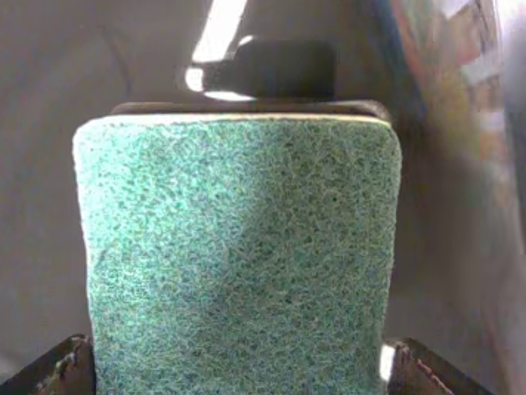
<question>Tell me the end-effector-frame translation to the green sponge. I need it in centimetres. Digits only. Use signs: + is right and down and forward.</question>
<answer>(0.0, -2.2, -0.3)</answer>
